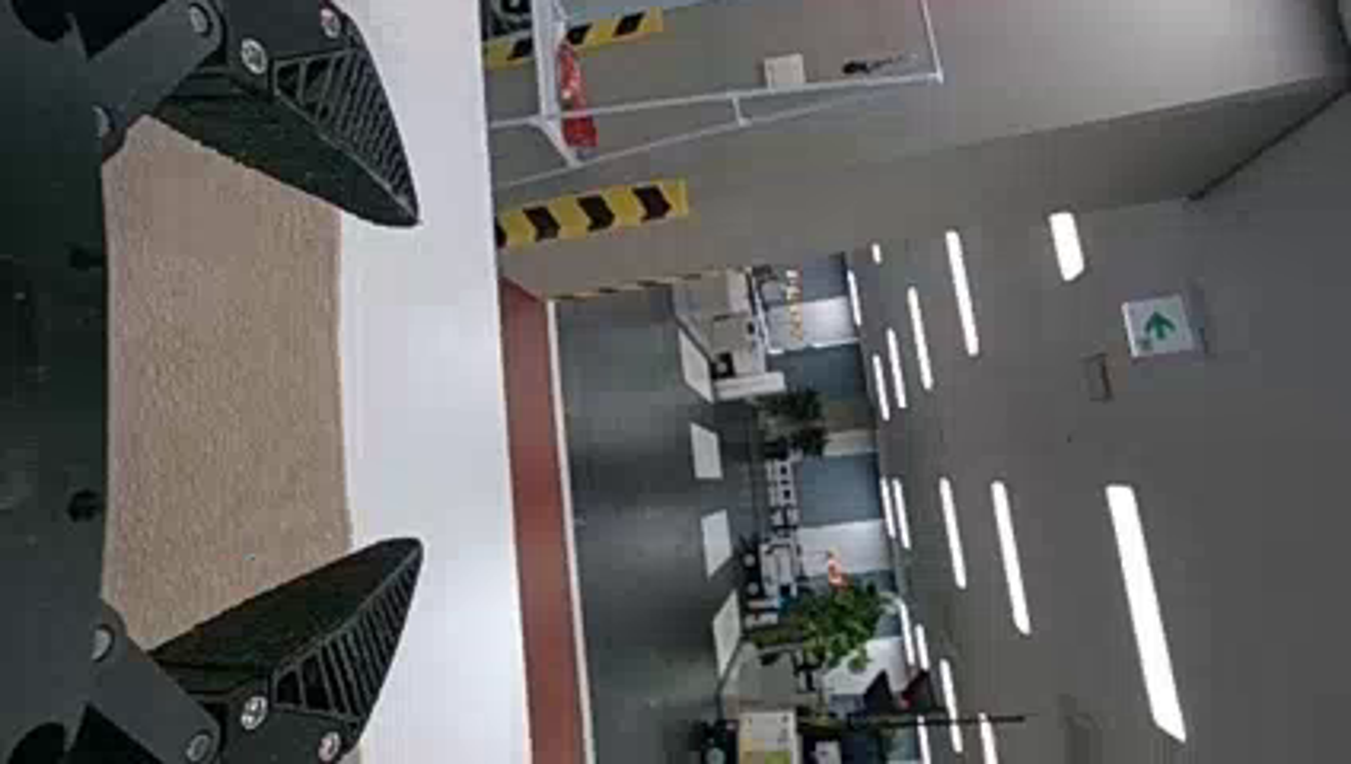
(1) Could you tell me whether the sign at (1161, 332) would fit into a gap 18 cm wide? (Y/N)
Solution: N.
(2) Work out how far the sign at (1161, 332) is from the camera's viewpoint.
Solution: 108.5 in.
